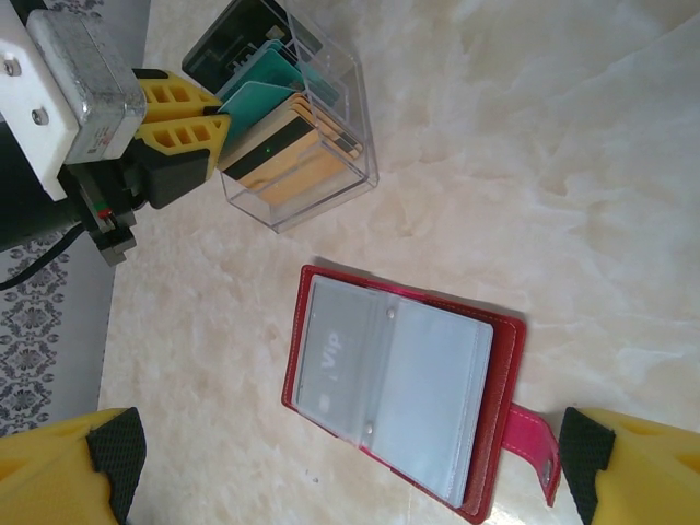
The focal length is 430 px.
The offset in depth of the spot at pixel [155, 455] relative to the spot at pixel [537, 378] is 26.0 cm.
The estimated depth of the spot at pixel [235, 279] from the camera is 38.0 cm.
The depth of the spot at pixel [152, 466] is 45.5 cm.
The camera sees the spot at pixel [96, 369] at a depth of 67.1 cm.
The depth of the spot at pixel [656, 281] is 17.1 cm.
The spot at pixel [202, 349] sits 40.9 cm from the camera.
